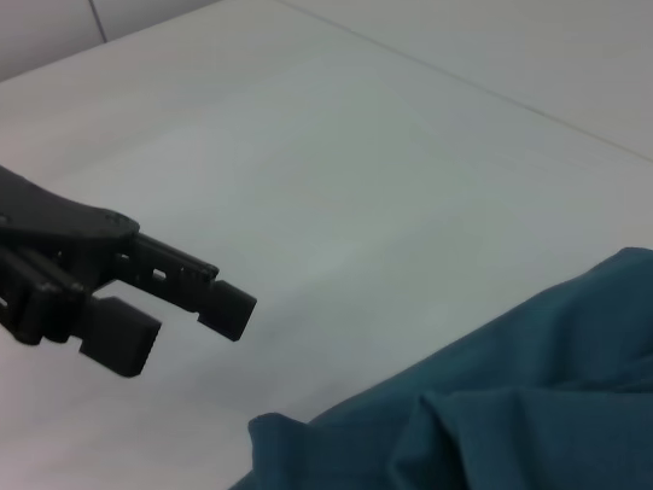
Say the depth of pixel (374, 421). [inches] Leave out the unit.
11.4

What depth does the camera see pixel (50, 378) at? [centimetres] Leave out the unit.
39.5

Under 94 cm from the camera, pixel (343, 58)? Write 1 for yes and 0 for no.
1

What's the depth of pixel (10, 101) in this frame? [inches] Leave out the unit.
27.0

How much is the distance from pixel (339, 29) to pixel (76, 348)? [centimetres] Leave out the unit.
41.1

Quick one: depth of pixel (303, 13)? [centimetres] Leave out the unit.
73.5

